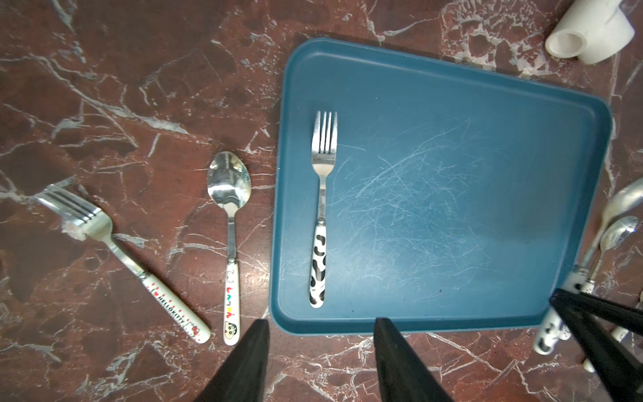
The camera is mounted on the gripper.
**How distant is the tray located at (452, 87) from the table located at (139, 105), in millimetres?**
293mm

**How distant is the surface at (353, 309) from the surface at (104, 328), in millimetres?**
247mm

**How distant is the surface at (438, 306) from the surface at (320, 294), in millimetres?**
151mm

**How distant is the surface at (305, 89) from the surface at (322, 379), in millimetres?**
299mm

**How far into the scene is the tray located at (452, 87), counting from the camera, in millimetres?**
230mm

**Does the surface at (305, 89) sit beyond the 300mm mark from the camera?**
No

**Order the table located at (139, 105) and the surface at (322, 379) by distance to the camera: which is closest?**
The table located at (139, 105)

